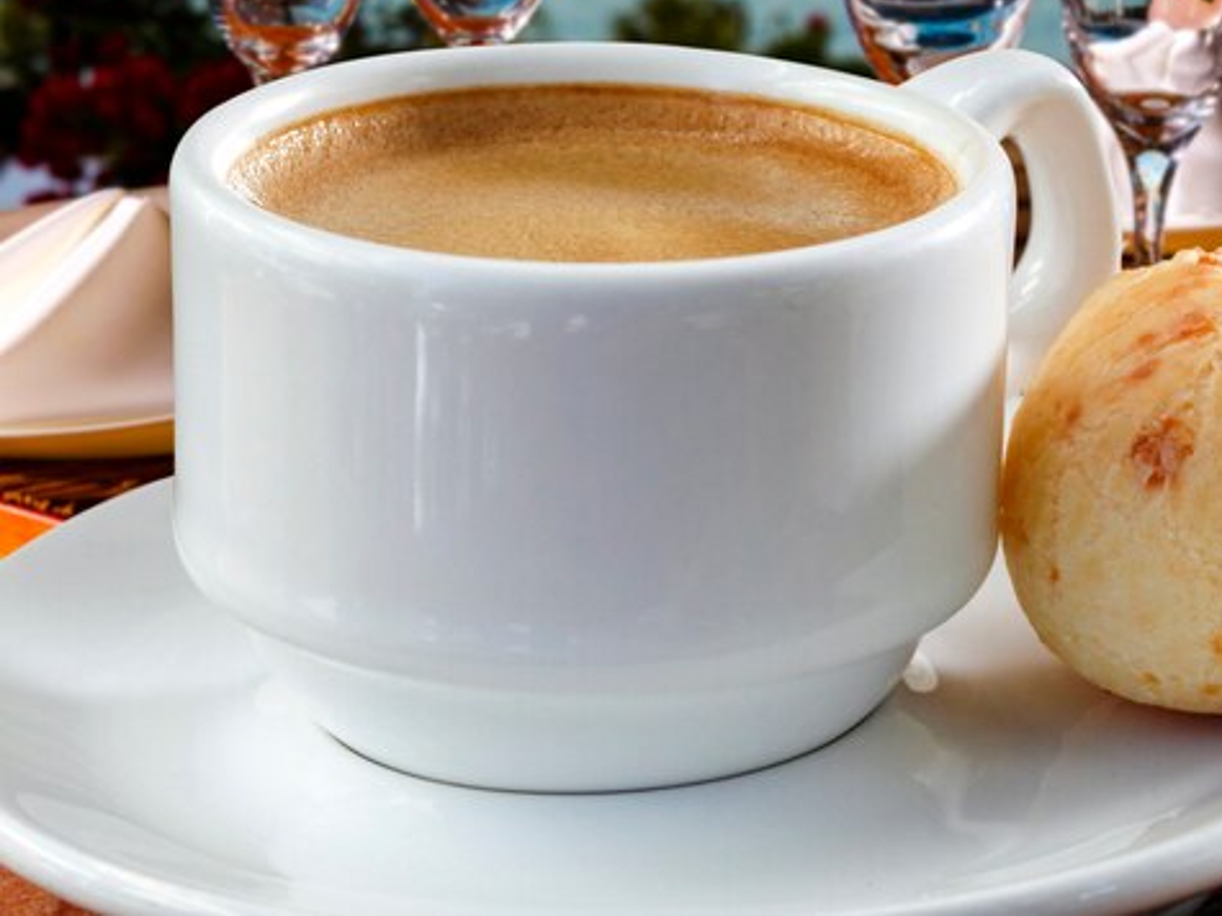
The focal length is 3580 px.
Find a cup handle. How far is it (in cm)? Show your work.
Position in the image: (1053, 186)
Edge pixels: (1014, 50), (1027, 387)
Span in pixels = √((1027 - 1014)² + (387 - 50)²) = 337 px
Physical span ≈ 3.5 cm
Distance from the camera = focal length × physical span / span in pixels = 3580 × 3.5 / 337 = 37.2 cm
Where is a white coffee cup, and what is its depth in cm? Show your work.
Position in the image: (613, 438)
Edge pixels: (181, 539), (1115, 268)
Span in pixels = √((1115 - 181)² + (539 - 268)²) = 973 px
Physical span ≈ 8.5 cm
Distance from the camera = focal length × physical span / span in pixels = 3580 × 8.5 / 973 = 31.3 cm
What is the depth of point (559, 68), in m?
0.370
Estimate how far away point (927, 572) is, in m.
0.324
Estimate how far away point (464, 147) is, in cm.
35.8
